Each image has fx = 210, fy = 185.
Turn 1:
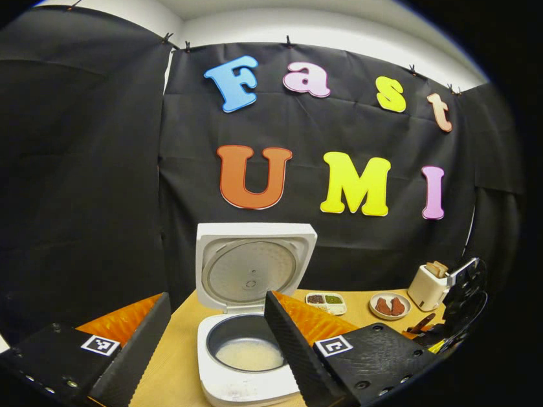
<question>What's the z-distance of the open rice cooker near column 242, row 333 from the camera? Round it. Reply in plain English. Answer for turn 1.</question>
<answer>Estimated at 39 centimeters.</answer>
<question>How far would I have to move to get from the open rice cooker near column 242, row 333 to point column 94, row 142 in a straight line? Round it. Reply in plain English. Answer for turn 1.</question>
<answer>roughly 81 centimeters</answer>
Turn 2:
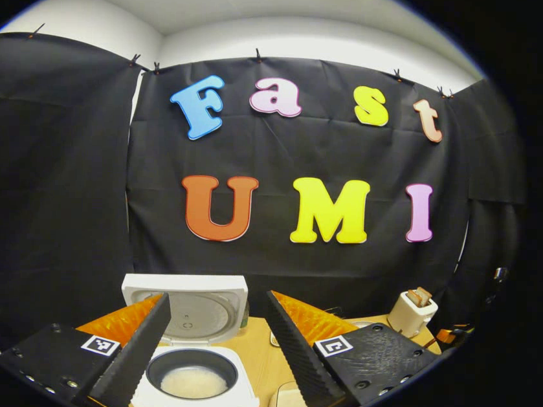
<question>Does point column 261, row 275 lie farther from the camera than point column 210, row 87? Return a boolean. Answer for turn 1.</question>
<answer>False</answer>
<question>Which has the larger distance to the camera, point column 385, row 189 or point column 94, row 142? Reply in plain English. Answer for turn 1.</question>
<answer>The more distant is point column 385, row 189.</answer>
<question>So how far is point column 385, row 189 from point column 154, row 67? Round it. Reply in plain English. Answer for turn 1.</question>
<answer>About 126 centimeters.</answer>
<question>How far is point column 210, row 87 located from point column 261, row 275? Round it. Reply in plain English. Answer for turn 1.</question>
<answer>Straight line: 93 centimeters.</answer>
